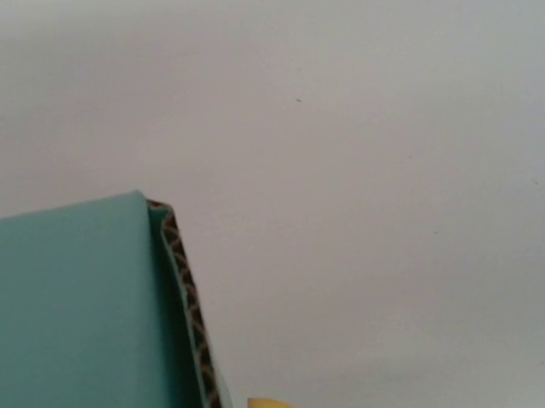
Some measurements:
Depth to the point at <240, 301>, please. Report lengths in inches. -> 8.9 inches.
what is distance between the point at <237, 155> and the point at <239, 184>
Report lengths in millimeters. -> 18 millimeters.
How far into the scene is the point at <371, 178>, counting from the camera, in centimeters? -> 25.7 centimeters.
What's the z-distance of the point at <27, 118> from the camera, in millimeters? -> 267 millimeters.
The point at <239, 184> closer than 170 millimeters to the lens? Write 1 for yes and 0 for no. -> 0
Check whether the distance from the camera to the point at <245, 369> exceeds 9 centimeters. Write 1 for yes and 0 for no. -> 1
